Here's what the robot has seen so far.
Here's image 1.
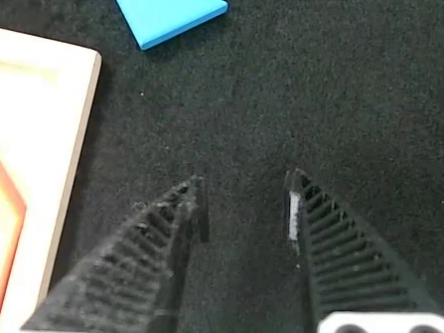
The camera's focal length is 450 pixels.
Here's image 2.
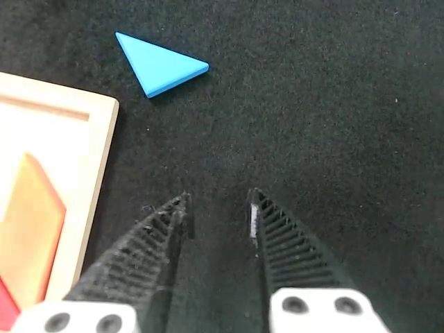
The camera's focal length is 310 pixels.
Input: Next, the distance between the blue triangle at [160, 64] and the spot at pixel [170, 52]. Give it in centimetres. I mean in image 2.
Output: Looks like 0.7 cm.
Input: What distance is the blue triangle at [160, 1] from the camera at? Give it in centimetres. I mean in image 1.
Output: The camera is 15.4 cm from the blue triangle at [160, 1].
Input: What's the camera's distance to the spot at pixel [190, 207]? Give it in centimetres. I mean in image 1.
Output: The spot at pixel [190, 207] sits about 11.2 cm away.
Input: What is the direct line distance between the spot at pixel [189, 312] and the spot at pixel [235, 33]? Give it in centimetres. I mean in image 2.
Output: My estimate is 14.3 cm.
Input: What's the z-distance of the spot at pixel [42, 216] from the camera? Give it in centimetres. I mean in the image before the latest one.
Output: That's 15.4 cm.
